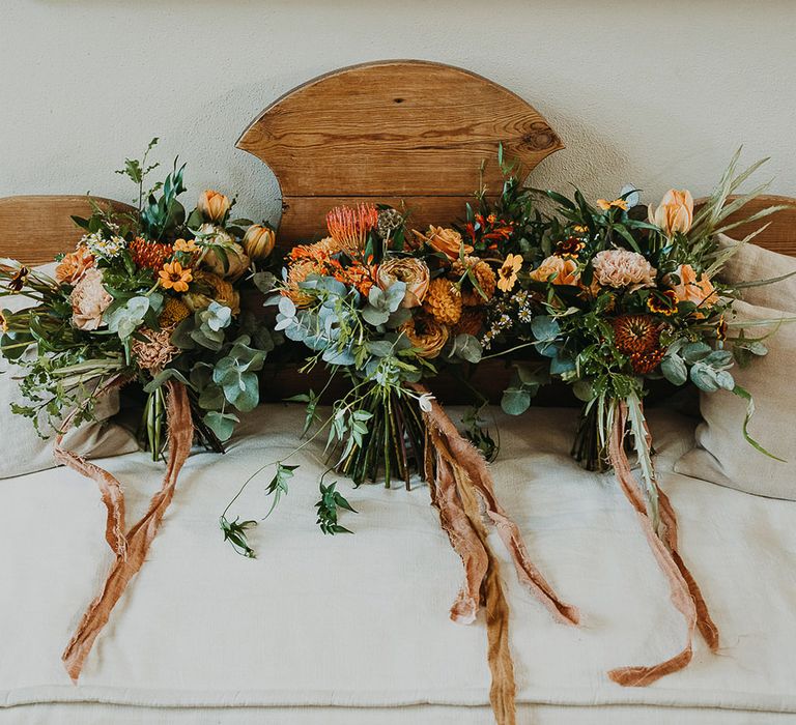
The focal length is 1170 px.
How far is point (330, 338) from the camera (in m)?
1.296
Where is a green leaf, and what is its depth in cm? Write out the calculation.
Pixel: (746, 422)
Edges: (737, 385), (775, 460)
Span in the image = sqrt((775 - 737)^2 + (460 - 385)^2) = 84 px
Real span ≈ 9.4 cm
Distance from the camera = focal length * real span / span in the image = 1170 * 9.4 / 84 = 130.9 cm
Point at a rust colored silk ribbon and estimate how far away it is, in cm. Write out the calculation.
Pixel: (475, 552)
Edges: (422, 387), (515, 720)
Span in the image = sqrt((515 - 422)^2 + (720 - 387)^2) = 346 px
Real span ≈ 38.5 cm
Distance from the camera = focal length * real span / span in the image = 1170 * 38.5 / 346 = 130.2 cm
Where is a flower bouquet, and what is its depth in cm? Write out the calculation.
Pixel: (627, 341)
Edges: (623, 192), (652, 680)
Span in the image = sqrt((652 - 623)^2 + (680 - 192)^2) = 489 px
Real span ≈ 56.0 cm
Distance from the camera = focal length * real span / span in the image = 1170 * 56.0 / 489 = 134.0 cm
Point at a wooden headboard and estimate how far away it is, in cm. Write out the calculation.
Pixel: (393, 141)
Edges: (240, 147), (548, 125)
Span in the image = sqrt((548 - 240)^2 + (147 - 125)^2) = 309 px
Real span ≈ 39.0 cm
Distance from the camera = focal length * real span / span in the image = 1170 * 39.0 / 309 = 147.7 cm
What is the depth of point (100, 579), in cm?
125.8
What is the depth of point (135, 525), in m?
1.305
